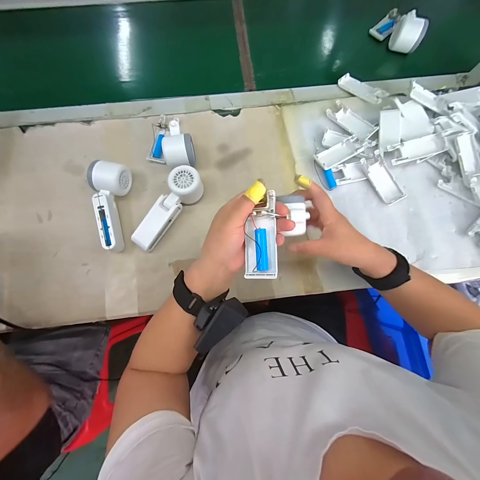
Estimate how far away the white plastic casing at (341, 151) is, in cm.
44.7
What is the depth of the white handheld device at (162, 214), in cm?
40.7
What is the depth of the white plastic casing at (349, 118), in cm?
46.3
